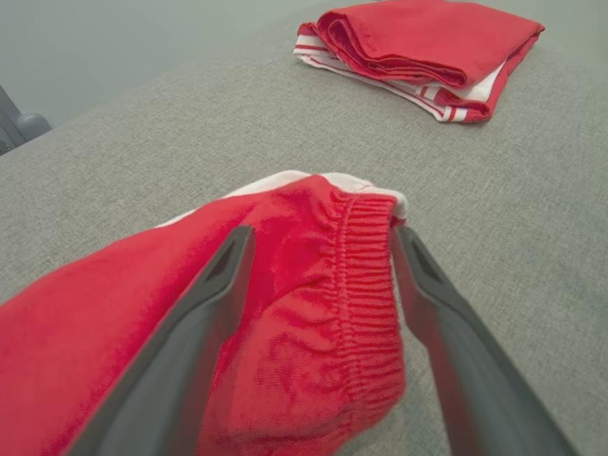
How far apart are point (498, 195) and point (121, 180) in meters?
0.24

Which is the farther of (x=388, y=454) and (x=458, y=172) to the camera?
(x=458, y=172)

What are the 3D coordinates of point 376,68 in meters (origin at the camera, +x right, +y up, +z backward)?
(0.059, 0.132, -0.277)

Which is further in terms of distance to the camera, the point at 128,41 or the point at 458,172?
the point at 128,41

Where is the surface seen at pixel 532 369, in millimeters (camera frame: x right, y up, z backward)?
(103, -64, -152)

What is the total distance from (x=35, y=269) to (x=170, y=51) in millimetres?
593

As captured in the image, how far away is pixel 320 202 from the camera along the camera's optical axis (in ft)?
0.40

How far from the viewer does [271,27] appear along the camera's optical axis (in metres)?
0.40

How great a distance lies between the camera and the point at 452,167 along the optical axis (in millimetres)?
224

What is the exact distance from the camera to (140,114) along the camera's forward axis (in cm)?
28.2

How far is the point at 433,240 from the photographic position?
189 mm

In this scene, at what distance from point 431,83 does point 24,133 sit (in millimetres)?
603

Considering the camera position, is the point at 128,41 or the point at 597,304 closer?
the point at 597,304

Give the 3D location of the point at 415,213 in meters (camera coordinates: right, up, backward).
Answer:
(0.065, 0.009, -0.200)

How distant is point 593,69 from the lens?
0.32 m

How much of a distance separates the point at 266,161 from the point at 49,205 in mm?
138

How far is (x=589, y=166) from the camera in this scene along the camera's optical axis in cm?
23.1

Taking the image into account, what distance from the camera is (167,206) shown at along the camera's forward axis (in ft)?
0.68

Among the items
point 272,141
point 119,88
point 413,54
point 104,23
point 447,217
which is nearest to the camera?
point 447,217

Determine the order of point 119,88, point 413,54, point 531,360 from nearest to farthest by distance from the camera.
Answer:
1. point 531,360
2. point 413,54
3. point 119,88

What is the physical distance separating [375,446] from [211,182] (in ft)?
0.55

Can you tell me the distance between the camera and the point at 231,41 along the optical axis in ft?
1.26
